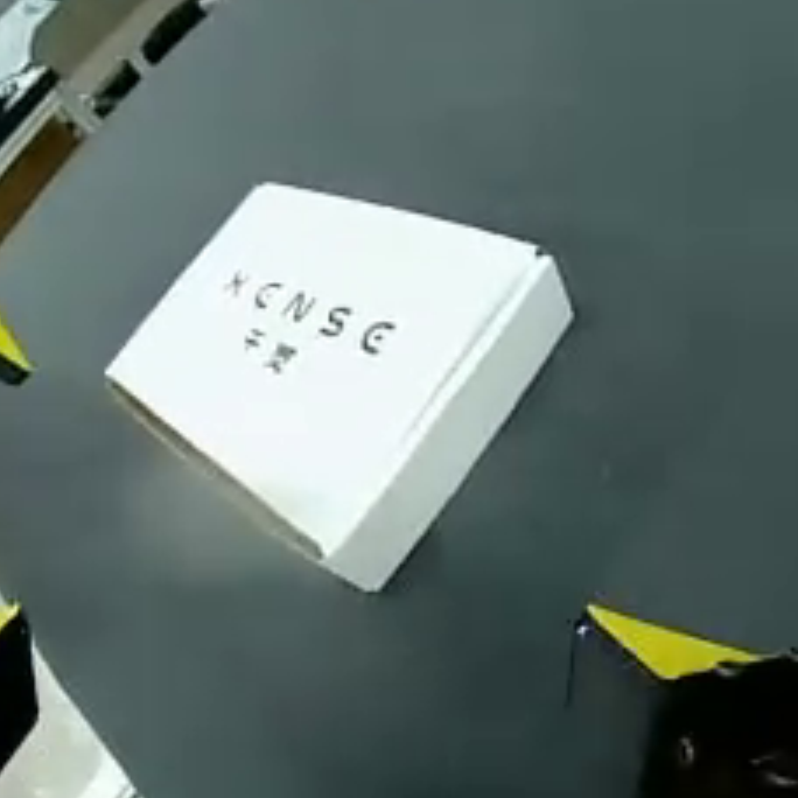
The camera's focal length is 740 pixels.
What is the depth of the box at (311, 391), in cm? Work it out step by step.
Real size: about 13.5 cm
Endpoints: (238, 486), (444, 221)
Size in pixels = sqrt((444 - 238)^2 + (486 - 221)^2) = 336 px
Depth = focal length * real size / size in pixels = 740 * 13.5 / 336 = 29.7 cm
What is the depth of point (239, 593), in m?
0.301
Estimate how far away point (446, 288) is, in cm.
27.6
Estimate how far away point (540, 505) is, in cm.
24.9
